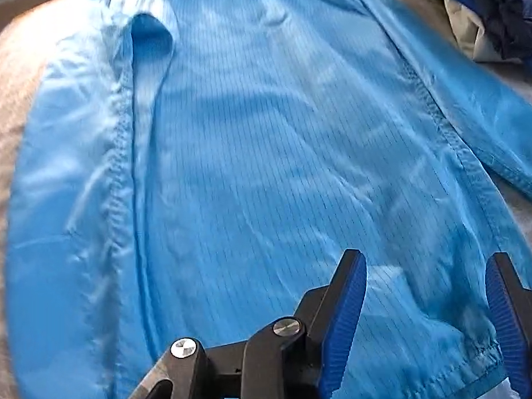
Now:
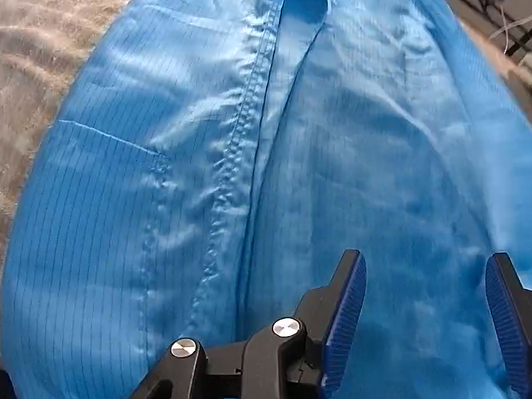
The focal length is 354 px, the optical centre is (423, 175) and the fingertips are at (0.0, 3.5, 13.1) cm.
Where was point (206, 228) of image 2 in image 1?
[113, 274]
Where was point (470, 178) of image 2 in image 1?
[351, 114]
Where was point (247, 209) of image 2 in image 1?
[134, 245]
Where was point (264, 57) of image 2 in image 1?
[125, 113]
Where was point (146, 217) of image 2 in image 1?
[78, 285]
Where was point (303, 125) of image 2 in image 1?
[169, 150]
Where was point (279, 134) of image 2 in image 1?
[151, 169]
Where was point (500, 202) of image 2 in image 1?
[393, 124]
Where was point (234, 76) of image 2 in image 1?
[108, 142]
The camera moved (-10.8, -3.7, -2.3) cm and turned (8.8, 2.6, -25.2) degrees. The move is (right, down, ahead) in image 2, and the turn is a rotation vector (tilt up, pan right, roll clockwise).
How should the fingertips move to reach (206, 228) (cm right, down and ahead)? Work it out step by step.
Match in image 1: (113, 274)
Lens distortion: too large to triangulate
Estimated depth ~ 17.4 cm
Right of the camera ~ -12.4 cm
Down from the camera ~ 3.1 cm
Offset = (right, down, depth) - fingertips = (-12.4, 3.1, 17.4) - (0.0, 3.5, 13.1) = (-12.4, -0.4, 4.3) cm
Between the fingers? no
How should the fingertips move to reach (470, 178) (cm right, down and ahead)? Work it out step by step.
Match in image 1: (351, 114)
Lens distortion: small
With the camera's turn undone = (351, 114) rotated by (-8.8, -2.6, 25.2) degrees = (357, 139)
Parallax in x = 357 - 470 = -113 px
Pixels from centre = 357 - 423 = -66 px
Depth = (focal length * move right - pixels from centre * move ahead) / parallax = (354 * (-10.8) - (-66) * (-2.3)) / (-113) = (-3823.2 - 151.8) / (-113) = -3975 / (-113) = 35.2 cm
Right of the camera = (x - centre x) * depth / focal length = (470 - 423) * 35.2 / 354 = 4.7 cm
Down from the camera = (y - centre y) * depth / focal length = (178 - 175) * 35.2 / 354 = 0.3 cm
Offset = (right, down, depth) - fingertips = (4.7, 0.3, 35.2) - (0.0, 3.5, 13.1) = (4.7, -3.2, 22.1) cm
Between the fingers? no
